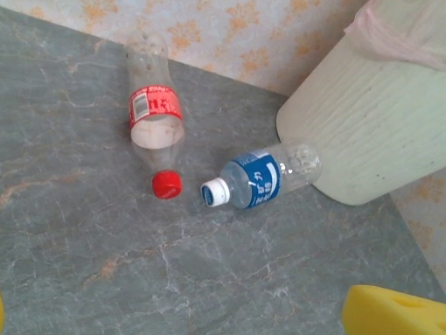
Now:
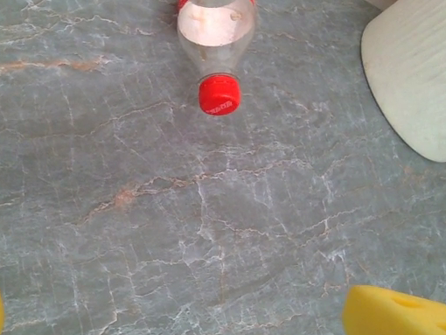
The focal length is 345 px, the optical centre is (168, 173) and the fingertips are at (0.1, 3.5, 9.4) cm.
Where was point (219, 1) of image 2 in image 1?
[158, 119]
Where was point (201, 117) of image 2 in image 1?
[157, 201]
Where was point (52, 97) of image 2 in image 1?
[48, 204]
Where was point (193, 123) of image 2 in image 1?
[152, 206]
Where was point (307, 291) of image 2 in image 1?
[260, 323]
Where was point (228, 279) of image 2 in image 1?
[195, 320]
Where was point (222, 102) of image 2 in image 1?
[169, 190]
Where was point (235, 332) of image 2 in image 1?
out of view
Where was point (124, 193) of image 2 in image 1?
[107, 265]
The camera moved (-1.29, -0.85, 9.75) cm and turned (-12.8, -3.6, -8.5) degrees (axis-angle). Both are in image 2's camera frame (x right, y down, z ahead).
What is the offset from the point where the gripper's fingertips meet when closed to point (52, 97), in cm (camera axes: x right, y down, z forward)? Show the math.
In image 1: (48, 204)
Lens distortion: small
Without the rotation = (48, 204) rotated by (12.8, 3.6, 8.5) degrees = (73, 111)
Shift in x = 73 − 52 = 21 px
Pixels from centre = 73 − 168 = -95 px
Depth = (focal length × move right − pixels from centre × move ahead) ÷ shift = (345 × (-1.29) − (-95) × 9.75) ÷ 21 = (-445.05 − (-926.25)) ÷ 21 = 481.2 ÷ 21 = 22.9 cm
Right of the camera = (x − centre x) × depth ÷ focal length = (52 − 168) × 22.9 ÷ 345 = -7.7 cm
Down from the camera = (y − centre y) × depth ÷ focal length = (97 − 173) × 22.9 ÷ 345 = -5.0 cm
Offset = (right, down, depth) − fingertips = (-7.7, -5.0, 22.9) − (0.1, 3.5, 9.4) = (-7.8, -8.5, 13.5) cm
Between the fingers? no
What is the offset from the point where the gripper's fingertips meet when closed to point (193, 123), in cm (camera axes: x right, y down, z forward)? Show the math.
In image 1: (152, 206)
Lens distortion: small
Without the rotation = (152, 206) rotated by (12.8, 3.6, 8.5) degrees = (175, 128)
Shift in x = 175 − 193 = -18 px
Pixels from centre = 175 − 168 = 7 px
Depth = (focal length × move right − pixels from centre × move ahead) ÷ shift = (345 × (-1.29) − 7 × 9.75) ÷ (-18) = (-445.05 − 68.25) ÷ (-18) = -513.3 ÷ (-18) = 28.5 cm
Right of the camera = (x − centre x) × depth ÷ focal length = (193 − 168) × 28.5 ÷ 345 = 2.1 cm
Down from the camera = (y − centre y) × depth ÷ focal length = (123 − 173) × 28.5 ÷ 345 = -4.1 cm
Offset = (right, down, depth) − fingertips = (2.1, -4.1, 28.5) − (0.1, 3.5, 9.4) = (2.0, -7.6, 19.1) cm
Between the fingers? no
